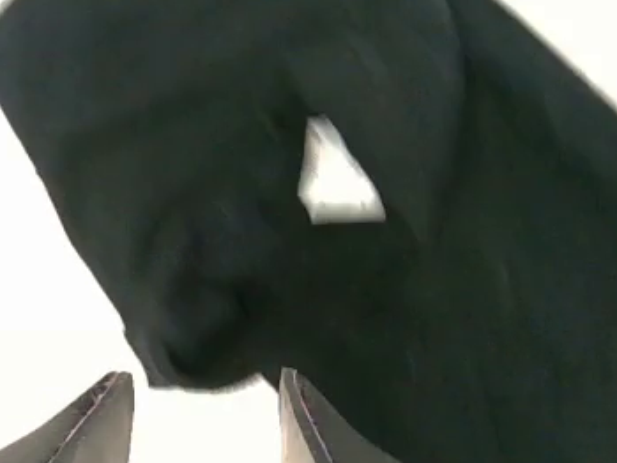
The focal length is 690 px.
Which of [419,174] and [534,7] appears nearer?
[419,174]

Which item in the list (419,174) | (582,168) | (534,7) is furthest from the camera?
(534,7)

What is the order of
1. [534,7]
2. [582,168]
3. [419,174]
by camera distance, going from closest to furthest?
1. [419,174]
2. [582,168]
3. [534,7]

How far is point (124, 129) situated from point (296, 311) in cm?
8.8

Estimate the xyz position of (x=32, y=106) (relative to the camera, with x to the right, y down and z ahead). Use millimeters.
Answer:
(-101, -46, 251)

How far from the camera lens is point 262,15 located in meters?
0.244

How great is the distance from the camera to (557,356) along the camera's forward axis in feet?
0.805

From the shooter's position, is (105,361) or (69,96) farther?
(105,361)

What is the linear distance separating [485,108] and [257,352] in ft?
0.394

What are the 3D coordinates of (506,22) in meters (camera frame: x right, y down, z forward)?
(0.072, -0.076, 0.274)

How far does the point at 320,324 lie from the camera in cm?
23.5

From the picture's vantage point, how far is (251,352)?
230 millimetres

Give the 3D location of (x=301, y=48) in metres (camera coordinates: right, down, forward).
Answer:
(-0.003, -0.060, 0.239)

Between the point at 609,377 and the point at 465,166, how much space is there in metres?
0.087

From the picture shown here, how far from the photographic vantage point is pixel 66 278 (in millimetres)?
305

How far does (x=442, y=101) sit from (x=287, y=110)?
0.168 feet

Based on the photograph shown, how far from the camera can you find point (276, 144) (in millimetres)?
238

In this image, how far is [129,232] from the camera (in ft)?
0.780

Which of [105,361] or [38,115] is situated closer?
[38,115]

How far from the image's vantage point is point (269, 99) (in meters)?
0.239

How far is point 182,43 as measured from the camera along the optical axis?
0.809 feet

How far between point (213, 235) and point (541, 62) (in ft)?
0.442

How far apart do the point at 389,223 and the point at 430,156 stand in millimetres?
25
